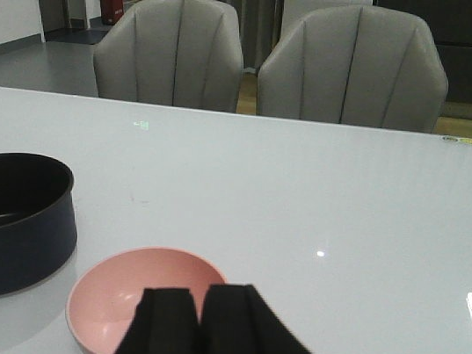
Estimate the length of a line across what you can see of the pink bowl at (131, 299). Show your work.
True size ≈ 13.5 cm
Opposite edges: (70, 328), (207, 261)
Size in pixels = √((207 − 70)² + (328 − 261)²) = 153 px
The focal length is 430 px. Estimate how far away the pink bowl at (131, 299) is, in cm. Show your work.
Distance = focal length × true size / size in pixels = 430 × 13.5 / 153 = 37.9 cm
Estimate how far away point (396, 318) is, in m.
0.416
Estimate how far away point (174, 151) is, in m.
0.743
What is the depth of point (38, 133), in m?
0.806
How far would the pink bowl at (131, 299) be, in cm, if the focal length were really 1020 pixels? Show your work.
Distance = focal length × true size / size in pixels = 1020 × 13.5 / 153 = 90.0 cm
